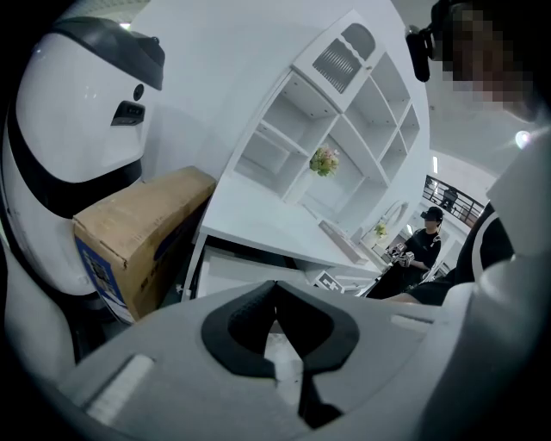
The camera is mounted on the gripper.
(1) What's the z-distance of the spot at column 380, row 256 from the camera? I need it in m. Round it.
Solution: 1.32 m
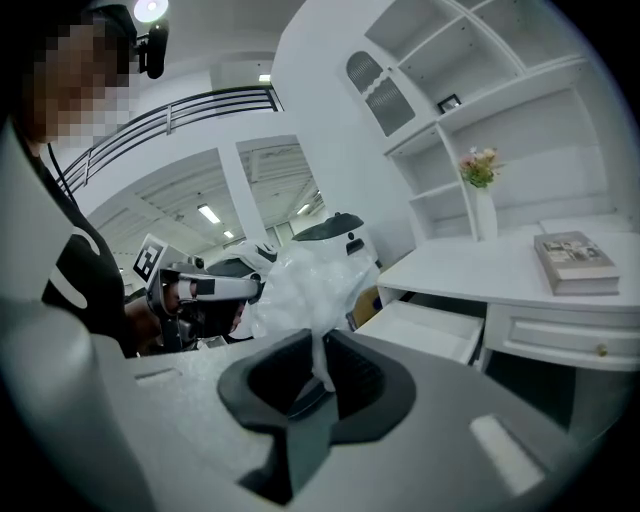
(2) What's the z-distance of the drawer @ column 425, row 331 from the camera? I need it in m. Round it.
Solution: 0.44 m
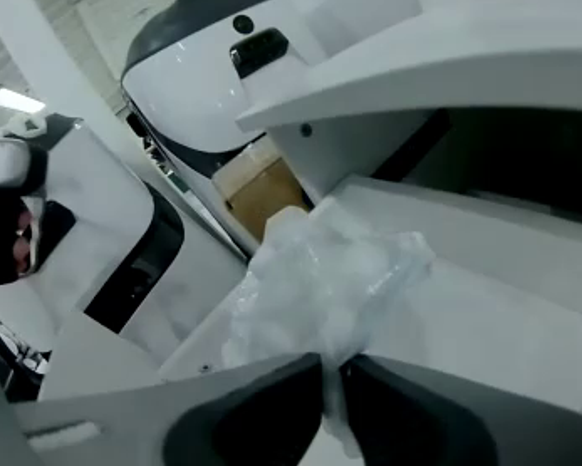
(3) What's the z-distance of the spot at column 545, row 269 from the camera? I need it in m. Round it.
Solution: 0.11 m
